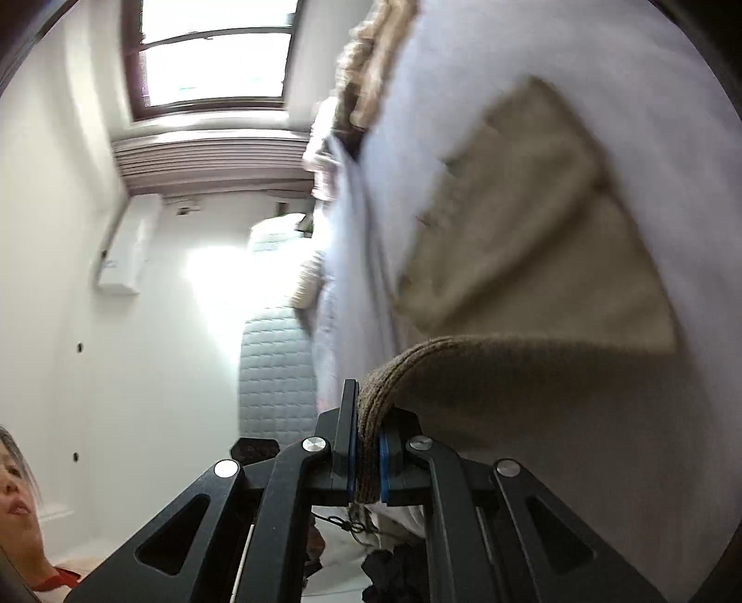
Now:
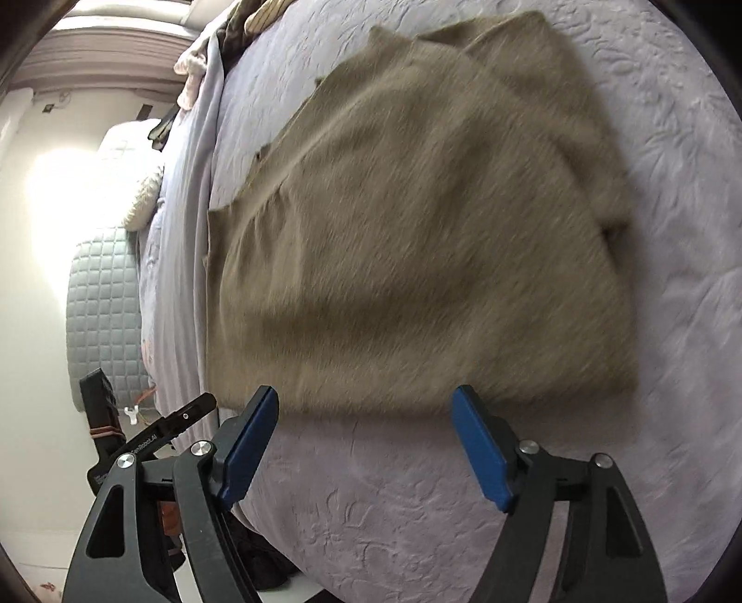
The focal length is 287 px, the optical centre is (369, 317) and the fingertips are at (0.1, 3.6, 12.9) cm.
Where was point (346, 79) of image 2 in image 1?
[468, 154]
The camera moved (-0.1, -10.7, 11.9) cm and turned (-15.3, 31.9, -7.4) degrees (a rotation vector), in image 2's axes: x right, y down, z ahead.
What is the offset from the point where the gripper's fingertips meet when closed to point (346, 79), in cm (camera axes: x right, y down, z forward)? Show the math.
In image 1: (468, 154)
Lens distortion: too large to triangulate
Estimated depth ≈ 17.2 cm
Right of the camera ≈ -1.8 cm
Down from the camera ≈ -19.4 cm
From the fingertips = (right, down, depth) - fingertips = (-1.8, -19.4, 17.2) - (0.1, 3.6, 12.9) = (-1.9, -23.0, 4.3) cm
If I closed now, would that point be between the fingertips? no
